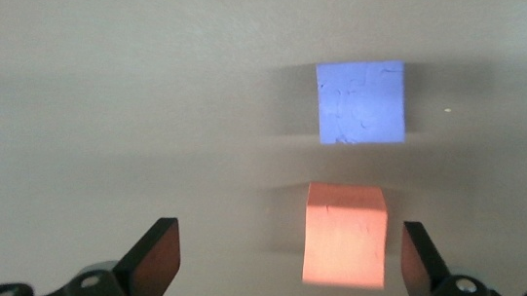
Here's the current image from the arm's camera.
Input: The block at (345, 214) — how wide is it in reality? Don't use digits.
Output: six centimetres
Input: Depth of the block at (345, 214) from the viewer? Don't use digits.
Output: twenty-eight centimetres
